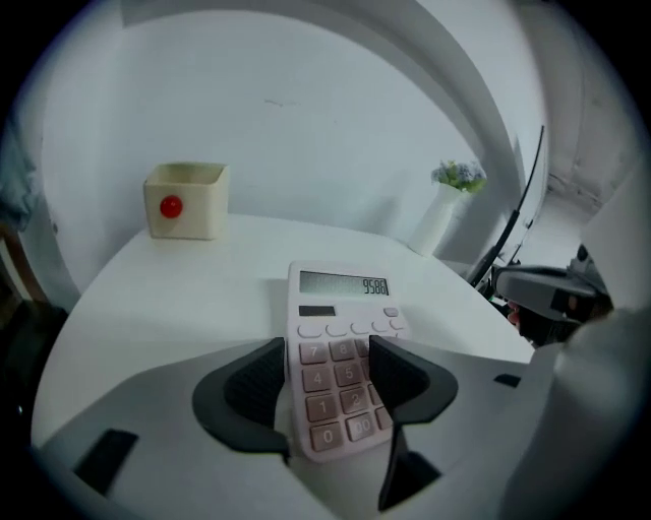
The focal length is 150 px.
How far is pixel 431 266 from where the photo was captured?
41.4 cm

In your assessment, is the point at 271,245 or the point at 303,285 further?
the point at 271,245

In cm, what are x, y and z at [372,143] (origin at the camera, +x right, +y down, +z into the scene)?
(15.4, -37.8, 41.5)

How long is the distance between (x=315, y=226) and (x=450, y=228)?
90.9cm

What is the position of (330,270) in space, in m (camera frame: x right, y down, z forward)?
(0.004, 0.009, 0.128)

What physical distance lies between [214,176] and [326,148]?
32.6cm

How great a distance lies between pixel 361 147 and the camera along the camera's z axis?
416 millimetres

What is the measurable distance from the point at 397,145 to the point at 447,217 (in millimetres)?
303

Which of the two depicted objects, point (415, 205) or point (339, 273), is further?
point (415, 205)

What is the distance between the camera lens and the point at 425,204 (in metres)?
0.62

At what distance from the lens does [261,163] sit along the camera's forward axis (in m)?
0.36

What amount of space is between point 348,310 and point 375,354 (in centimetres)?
4.0

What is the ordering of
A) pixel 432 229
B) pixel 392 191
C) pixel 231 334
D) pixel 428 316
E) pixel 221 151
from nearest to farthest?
pixel 231 334, pixel 428 316, pixel 221 151, pixel 432 229, pixel 392 191

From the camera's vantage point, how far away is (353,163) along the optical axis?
43.8 cm

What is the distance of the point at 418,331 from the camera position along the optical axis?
18.3 centimetres

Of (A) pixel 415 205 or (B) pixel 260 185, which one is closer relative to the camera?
(B) pixel 260 185

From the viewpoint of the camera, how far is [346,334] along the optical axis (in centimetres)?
10.5

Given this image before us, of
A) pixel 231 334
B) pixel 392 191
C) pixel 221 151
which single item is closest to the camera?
pixel 231 334

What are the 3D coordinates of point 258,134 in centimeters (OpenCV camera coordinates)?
(-17.4, -33.1, 31.7)

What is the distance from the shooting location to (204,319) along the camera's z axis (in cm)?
11.8

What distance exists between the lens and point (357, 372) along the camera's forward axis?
0.09 m

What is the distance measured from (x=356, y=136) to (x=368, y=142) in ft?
0.16

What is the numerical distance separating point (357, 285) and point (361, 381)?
0.240ft
